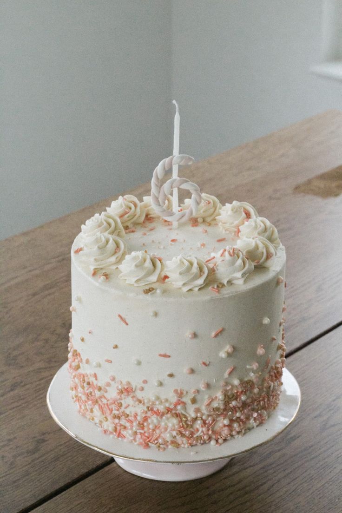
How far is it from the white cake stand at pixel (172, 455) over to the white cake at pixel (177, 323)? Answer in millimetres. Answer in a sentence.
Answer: From the white cake stand at pixel (172, 455) to the white cake at pixel (177, 323) it is 108mm.
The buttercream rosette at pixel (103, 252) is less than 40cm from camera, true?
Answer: No
